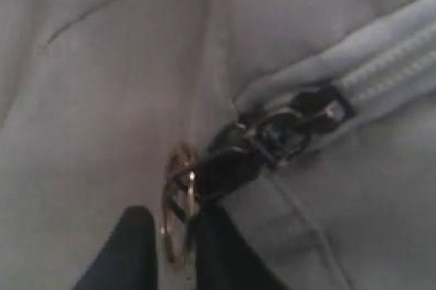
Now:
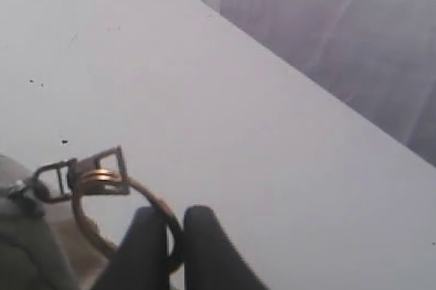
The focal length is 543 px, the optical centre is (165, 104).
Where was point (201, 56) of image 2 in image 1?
out of view
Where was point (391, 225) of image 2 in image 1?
out of view
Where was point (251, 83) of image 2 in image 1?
out of view
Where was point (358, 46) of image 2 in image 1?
out of view
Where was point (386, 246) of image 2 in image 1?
out of view
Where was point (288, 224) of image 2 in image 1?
out of view
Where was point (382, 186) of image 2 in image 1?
out of view
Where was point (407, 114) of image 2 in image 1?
out of view
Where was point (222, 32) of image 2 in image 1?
out of view
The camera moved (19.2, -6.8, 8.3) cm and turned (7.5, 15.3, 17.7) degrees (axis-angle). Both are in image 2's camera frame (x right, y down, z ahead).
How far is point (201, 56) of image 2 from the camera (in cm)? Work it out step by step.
Same point in image 1: out of view, so can't triangulate
Depth by eye ≈ 53.6 cm
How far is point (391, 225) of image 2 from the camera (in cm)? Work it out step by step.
Same point in image 1: out of view, so can't triangulate
Depth by eye ≈ 39.5 cm
